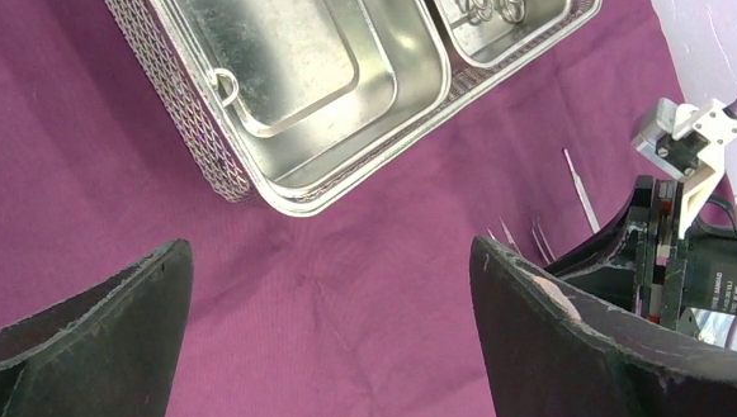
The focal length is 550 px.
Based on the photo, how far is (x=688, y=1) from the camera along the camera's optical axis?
25.18 inches

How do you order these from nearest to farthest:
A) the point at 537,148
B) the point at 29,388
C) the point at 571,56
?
the point at 29,388, the point at 537,148, the point at 571,56

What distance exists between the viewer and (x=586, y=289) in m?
0.404

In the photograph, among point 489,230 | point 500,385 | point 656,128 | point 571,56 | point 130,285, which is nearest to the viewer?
point 130,285

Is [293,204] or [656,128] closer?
[293,204]

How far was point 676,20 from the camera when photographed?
657 millimetres

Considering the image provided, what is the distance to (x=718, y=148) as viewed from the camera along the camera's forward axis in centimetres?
31.5

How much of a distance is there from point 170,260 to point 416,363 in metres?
0.284

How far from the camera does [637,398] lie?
0.231 ft

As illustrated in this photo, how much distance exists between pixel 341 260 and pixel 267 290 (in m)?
0.055

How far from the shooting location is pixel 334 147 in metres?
0.339

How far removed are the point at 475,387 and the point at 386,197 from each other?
160mm

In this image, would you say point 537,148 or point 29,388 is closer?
point 29,388

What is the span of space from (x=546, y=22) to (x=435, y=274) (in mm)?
222

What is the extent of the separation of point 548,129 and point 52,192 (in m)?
0.396

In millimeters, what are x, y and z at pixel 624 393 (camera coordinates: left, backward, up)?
(-33, -73, -24)

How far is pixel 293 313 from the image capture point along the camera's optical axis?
326mm

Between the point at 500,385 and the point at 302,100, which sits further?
the point at 302,100

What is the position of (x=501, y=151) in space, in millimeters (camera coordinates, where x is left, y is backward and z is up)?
(-107, -450, 47)

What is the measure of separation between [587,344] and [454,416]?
1.130ft

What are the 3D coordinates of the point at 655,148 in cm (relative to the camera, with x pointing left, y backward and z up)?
(-17.2, -33.9, 3.6)

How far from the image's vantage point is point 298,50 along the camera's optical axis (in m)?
0.329

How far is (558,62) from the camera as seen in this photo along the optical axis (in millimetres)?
506
